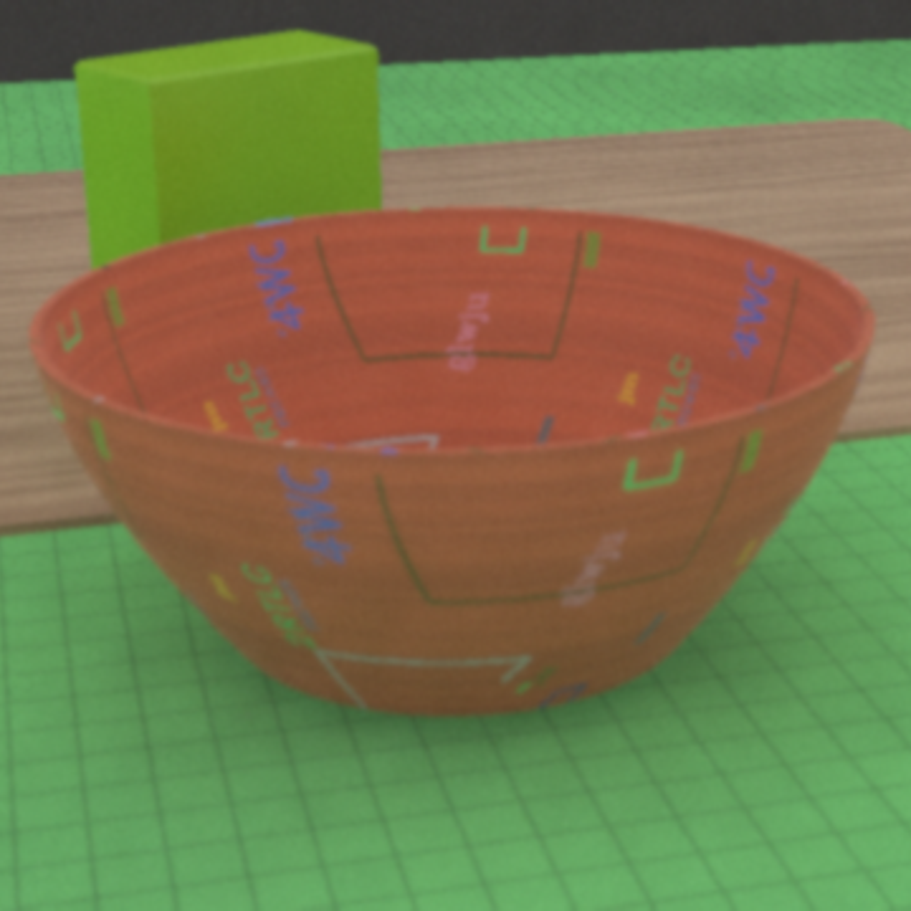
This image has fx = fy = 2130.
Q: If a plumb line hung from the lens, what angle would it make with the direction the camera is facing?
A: 69 degrees
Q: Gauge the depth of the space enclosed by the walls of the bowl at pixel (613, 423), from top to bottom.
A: 4 cm
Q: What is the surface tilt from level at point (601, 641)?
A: 56 degrees
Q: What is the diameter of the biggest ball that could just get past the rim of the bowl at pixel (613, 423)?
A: 11 cm
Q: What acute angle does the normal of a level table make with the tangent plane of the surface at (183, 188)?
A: 0 degrees
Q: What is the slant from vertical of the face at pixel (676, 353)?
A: 27 degrees
